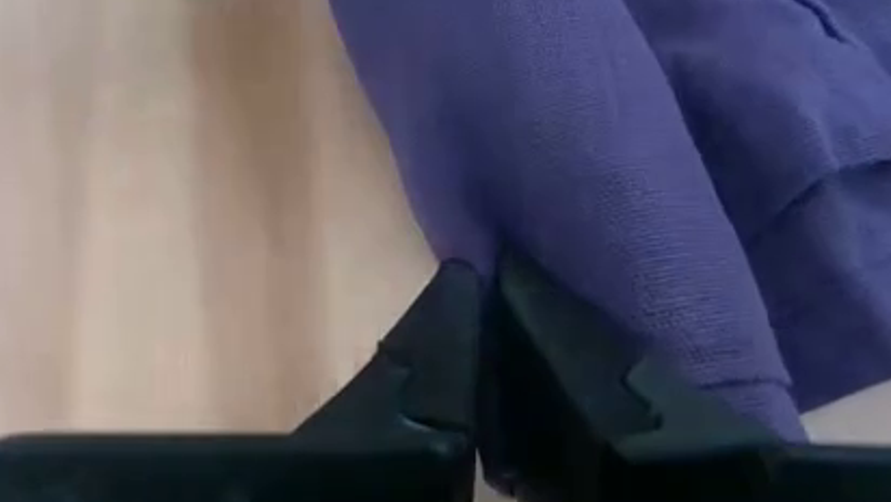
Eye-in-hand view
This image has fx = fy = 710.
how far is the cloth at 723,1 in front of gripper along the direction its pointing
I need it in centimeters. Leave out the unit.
2.8
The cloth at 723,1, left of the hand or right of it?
right
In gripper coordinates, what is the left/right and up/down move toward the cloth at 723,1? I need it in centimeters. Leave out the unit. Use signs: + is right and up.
[4.1, 4.0]
